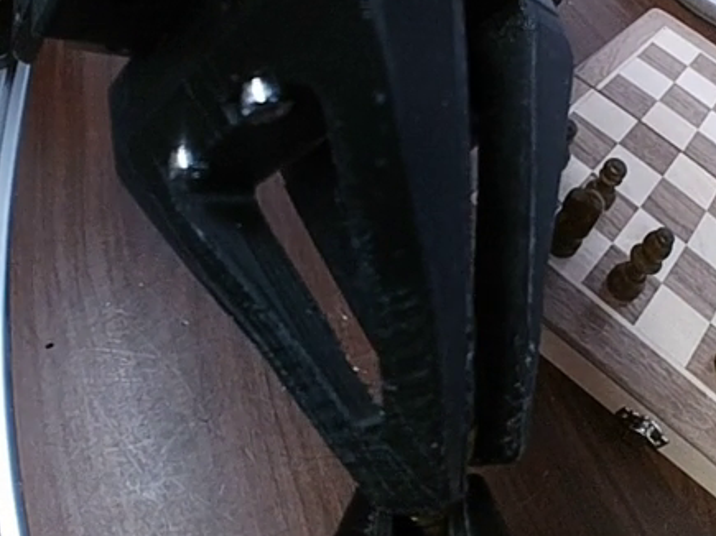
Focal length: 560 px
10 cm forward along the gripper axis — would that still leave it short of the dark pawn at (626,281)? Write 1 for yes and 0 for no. 1
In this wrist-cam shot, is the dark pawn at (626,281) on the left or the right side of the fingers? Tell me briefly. From what I can see, right.
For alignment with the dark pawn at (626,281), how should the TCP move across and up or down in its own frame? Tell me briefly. It's 9.1 cm to the right and 3.5 cm down.
